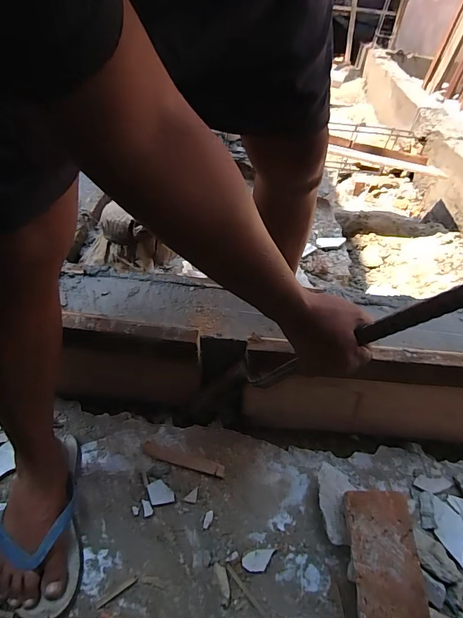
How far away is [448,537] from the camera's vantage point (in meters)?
0.606

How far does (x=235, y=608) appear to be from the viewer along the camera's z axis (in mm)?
522

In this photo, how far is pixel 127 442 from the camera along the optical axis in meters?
0.681

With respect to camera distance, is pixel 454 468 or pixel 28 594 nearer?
pixel 28 594

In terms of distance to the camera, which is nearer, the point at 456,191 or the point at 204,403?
the point at 204,403

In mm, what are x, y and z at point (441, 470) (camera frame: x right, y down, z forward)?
(405, 311, 701)

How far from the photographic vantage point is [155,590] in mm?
529

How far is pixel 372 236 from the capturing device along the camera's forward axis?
144.1 centimetres

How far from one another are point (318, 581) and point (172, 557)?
22.5 centimetres

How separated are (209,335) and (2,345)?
31.4 cm

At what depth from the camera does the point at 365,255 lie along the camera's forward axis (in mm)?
1413

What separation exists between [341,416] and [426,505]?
0.200 meters

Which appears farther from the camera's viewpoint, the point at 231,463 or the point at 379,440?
the point at 379,440

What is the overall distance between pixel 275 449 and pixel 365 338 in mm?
401

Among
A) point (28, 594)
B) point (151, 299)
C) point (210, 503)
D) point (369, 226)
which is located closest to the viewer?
point (28, 594)

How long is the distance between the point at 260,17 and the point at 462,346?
0.611m

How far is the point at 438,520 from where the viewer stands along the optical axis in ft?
2.047

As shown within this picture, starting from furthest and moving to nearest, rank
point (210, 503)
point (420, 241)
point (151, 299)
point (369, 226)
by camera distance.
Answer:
point (369, 226)
point (420, 241)
point (151, 299)
point (210, 503)

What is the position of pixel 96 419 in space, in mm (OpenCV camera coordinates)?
(-263, 217, 713)

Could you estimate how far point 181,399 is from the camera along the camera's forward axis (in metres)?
0.741

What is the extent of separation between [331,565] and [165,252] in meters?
0.657

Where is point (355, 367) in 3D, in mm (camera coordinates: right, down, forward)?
(133, 63, 392)

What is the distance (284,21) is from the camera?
16.33 inches
